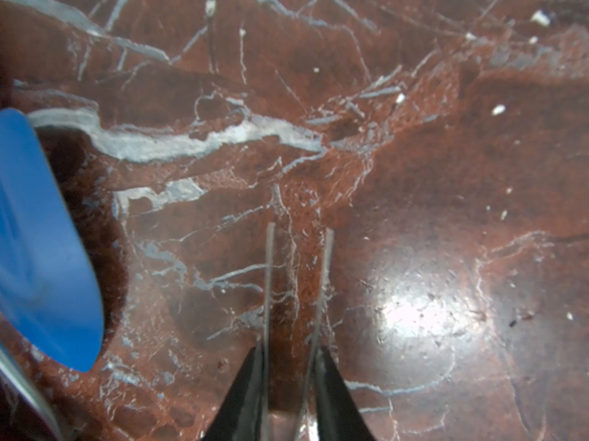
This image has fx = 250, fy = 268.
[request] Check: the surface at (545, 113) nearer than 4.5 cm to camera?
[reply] no
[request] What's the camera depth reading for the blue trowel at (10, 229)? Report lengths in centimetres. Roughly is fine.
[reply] 9 cm
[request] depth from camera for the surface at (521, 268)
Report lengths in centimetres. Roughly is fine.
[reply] 9 cm
